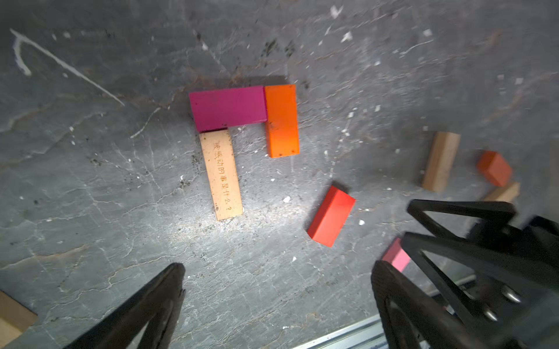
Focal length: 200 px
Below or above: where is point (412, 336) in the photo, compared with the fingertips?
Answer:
Below
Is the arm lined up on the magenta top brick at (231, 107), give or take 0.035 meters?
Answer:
Nope
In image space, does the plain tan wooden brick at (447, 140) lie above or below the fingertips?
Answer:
Above
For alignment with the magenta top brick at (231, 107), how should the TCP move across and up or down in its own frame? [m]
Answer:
Left 0.039 meters, then up 0.056 meters
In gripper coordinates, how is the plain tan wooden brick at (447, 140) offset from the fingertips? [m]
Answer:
Right 0.221 meters, then up 0.002 meters, then forward 0.180 meters
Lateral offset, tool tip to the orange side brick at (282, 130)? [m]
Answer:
Right 0.004 meters
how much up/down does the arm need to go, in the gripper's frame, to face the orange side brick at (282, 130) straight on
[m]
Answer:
Up 0.035 meters
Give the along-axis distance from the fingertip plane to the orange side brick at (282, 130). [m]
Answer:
0.113 meters
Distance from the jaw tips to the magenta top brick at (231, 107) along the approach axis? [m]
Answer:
0.104 meters
